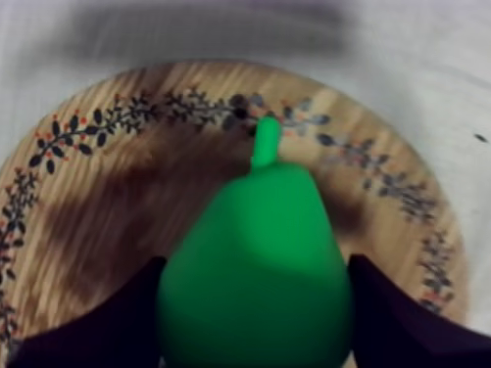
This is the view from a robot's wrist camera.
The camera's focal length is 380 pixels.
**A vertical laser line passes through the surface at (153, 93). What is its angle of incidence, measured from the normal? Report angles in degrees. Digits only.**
5

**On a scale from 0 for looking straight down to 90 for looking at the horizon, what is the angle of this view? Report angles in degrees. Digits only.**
10

